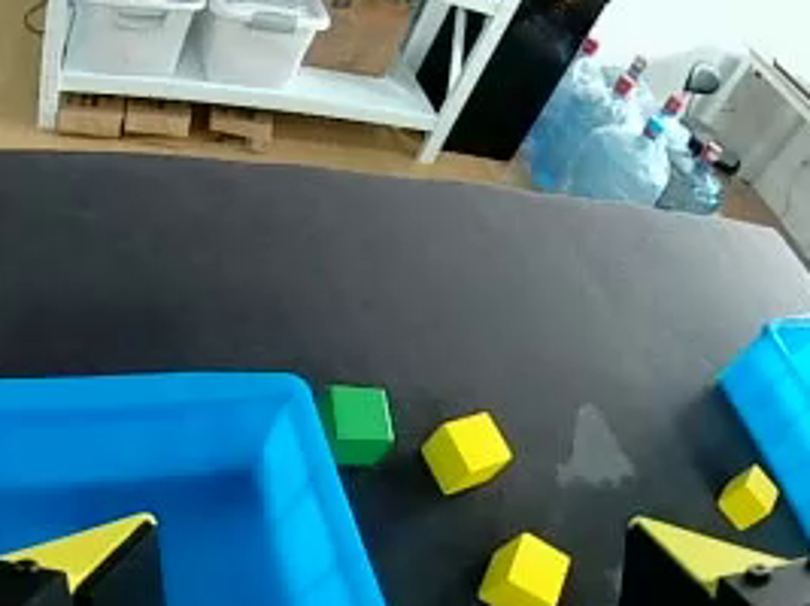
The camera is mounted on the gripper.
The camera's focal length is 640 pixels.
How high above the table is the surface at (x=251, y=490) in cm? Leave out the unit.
0.0
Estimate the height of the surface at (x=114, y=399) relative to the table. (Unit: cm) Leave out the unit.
6.6
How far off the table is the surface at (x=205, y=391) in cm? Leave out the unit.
6.6
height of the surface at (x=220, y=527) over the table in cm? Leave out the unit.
0.0
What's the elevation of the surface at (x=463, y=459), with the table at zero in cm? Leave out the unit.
2.8
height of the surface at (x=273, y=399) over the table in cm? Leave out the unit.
6.2
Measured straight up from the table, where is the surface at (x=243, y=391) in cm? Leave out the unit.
6.6
